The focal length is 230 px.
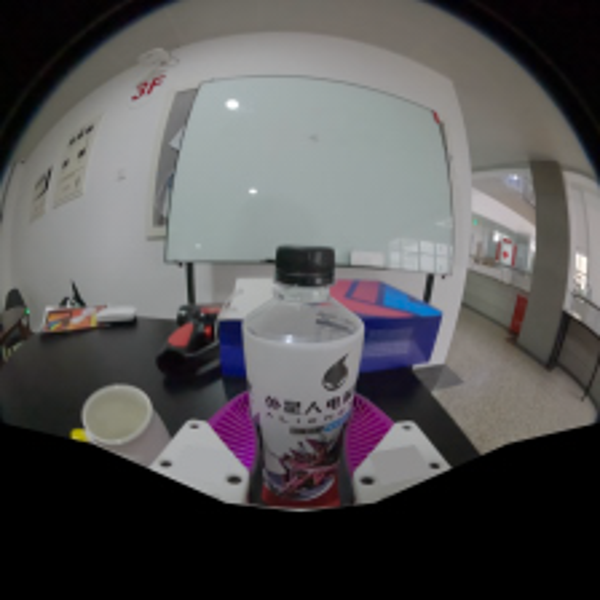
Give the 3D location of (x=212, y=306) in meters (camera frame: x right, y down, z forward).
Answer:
(-0.191, 0.016, 0.490)

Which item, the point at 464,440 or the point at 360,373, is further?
the point at 360,373

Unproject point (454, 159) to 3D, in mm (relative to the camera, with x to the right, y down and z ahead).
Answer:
(1091, -993, 1150)

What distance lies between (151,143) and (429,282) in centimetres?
181.1

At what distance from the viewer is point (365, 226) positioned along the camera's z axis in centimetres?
84.1

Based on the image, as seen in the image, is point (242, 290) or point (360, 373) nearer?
point (360, 373)

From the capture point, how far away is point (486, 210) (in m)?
3.320

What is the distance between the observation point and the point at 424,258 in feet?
2.925

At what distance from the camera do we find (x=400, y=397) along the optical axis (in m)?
0.324

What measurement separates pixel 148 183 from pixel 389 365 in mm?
1468

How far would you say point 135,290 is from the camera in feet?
4.014

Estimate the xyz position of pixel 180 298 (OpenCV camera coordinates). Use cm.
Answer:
(-71.2, -0.4, 127.0)

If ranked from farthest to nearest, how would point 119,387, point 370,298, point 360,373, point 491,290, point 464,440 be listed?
1. point 491,290
2. point 370,298
3. point 360,373
4. point 464,440
5. point 119,387

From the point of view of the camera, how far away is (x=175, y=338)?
36.2 centimetres

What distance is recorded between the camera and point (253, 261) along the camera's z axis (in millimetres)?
824

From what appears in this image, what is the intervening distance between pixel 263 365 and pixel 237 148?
90.9cm

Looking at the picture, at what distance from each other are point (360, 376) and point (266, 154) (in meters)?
0.807

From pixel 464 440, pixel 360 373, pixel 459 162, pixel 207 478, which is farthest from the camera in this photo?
pixel 459 162

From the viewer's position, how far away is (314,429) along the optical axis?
0.099 meters

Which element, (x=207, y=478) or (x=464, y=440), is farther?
(x=464, y=440)

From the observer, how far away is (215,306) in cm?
49.1

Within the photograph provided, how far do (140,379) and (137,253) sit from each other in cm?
120.1

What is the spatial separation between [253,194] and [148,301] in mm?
997
